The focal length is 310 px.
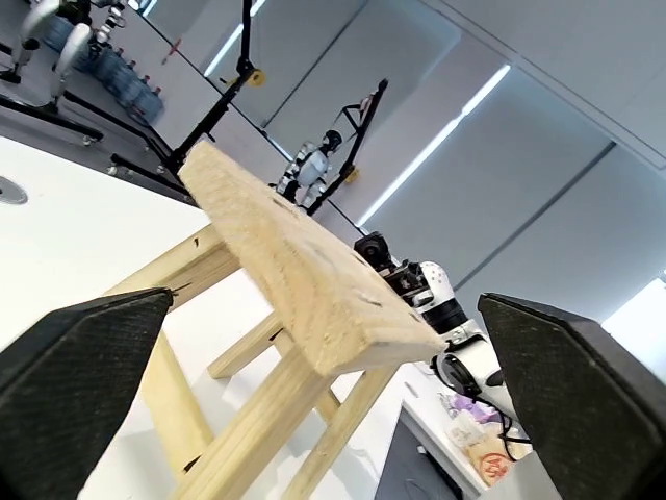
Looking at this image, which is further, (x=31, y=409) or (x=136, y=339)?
(x=136, y=339)

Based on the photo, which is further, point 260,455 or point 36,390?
point 260,455

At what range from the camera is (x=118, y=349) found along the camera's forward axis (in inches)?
2.93

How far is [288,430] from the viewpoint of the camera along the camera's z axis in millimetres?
157

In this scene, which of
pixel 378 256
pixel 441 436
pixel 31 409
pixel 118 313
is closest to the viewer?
pixel 31 409

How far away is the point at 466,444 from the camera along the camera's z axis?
86.9 cm

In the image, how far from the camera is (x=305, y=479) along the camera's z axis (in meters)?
0.271

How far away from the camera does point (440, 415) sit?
1.020 meters

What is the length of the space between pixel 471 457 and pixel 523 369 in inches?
38.34

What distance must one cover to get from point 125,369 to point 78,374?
1.6 cm

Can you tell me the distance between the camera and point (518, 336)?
0.078 m

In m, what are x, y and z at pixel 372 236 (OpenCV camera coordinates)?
(0.047, -0.044, 0.380)

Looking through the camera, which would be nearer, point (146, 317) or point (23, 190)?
point (146, 317)

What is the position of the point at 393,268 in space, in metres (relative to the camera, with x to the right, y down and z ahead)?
(0.074, -0.006, 0.382)

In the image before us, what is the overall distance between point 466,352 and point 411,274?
0.144 metres

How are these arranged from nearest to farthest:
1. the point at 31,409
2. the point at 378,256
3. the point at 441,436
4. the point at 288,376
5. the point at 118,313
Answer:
the point at 31,409 < the point at 118,313 < the point at 288,376 < the point at 378,256 < the point at 441,436

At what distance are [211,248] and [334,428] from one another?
19.2 cm

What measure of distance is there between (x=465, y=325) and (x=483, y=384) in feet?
0.261

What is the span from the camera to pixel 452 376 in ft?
1.440

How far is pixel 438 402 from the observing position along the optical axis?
111.9cm

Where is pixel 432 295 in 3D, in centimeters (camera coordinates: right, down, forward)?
(13.5, 3.0, 42.7)

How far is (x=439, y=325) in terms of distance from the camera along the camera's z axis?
0.441m

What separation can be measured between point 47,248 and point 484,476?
1.028m
